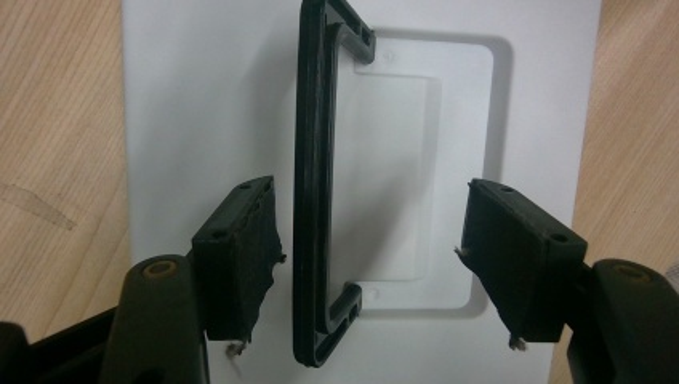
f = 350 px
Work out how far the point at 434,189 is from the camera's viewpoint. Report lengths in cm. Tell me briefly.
The scene depth at the point at 434,189 is 15.0 cm.
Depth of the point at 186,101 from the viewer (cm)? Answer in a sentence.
Looking through the camera, the point at 186,101 is about 14.4 cm away.
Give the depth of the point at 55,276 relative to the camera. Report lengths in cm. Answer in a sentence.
From where the picture was taken, the point at 55,276 is about 15.8 cm away.
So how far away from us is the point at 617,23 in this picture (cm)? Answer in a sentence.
From the viewpoint of this photo, the point at 617,23 is 15.4 cm away.
